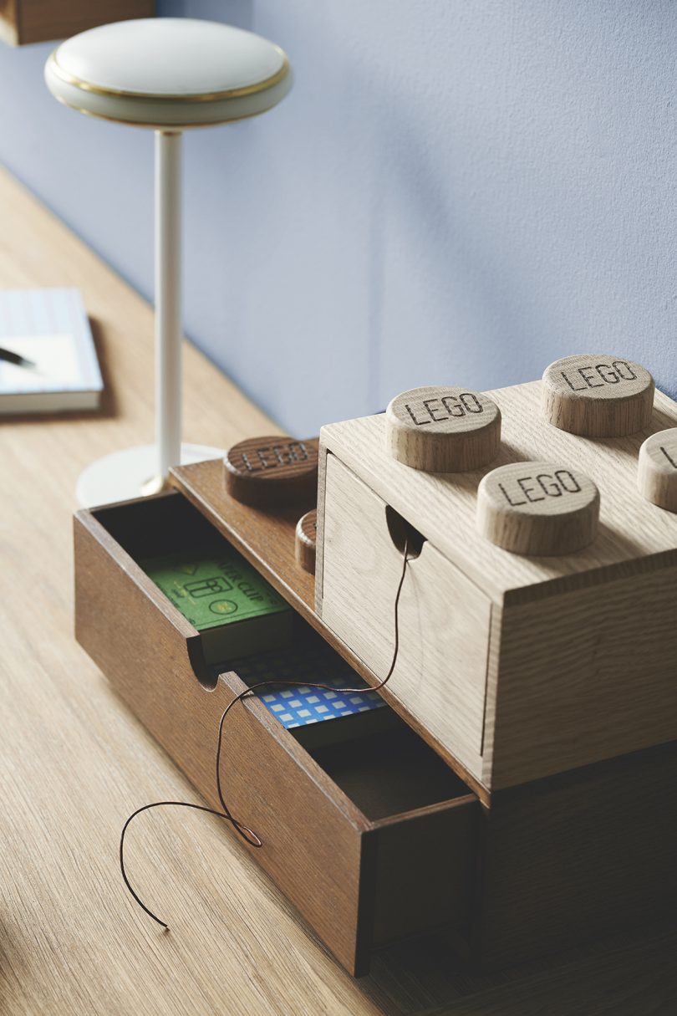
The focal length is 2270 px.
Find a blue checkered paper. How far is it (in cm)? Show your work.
Position in the image: (306, 697)
Edge pixels: (228, 666), (384, 703)
Size in the image = √((384 − 228)² + (703 − 666)²) = 160 px
Physical size ≈ 7.5 cm
Distance from the camera = focal length × physical size / size in the image = 2270 × 7.5 / 160 = 106.4 cm
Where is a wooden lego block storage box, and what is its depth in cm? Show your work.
Position in the image: (278, 778)
Edge pixels: (75, 521), (465, 940)
Size in the image = √((465 − 75)² + (940 − 521)²) = 572 px
Physical size ≈ 24.8 cm
Distance from the camera = focal length × physical size / size in the image = 2270 × 24.8 / 572 = 98.4 cm
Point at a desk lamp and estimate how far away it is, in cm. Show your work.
Position in the image: (166, 107)
Edge pixels: (142, 492), (170, 17)
Size in the image = √((170 − 142)² + (492 − 17)²) = 476 px
Physical size ≈ 24.5 cm
Distance from the camera = focal length × physical size / size in the image = 2270 × 24.5 / 476 = 116.8 cm
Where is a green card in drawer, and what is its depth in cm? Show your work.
Position in the image: (222, 601)
Edge pixels: (145, 559), (287, 644)
Size in the image = √((287 − 145)² + (644 − 559)²) = 165 px
Physical size ≈ 7.9 cm
Distance from the camera = focal length × physical size / size in the image = 2270 × 7.9 / 165 = 108.7 cm
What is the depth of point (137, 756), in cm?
107.7
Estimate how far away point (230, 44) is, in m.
1.17
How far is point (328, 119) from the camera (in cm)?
124.6
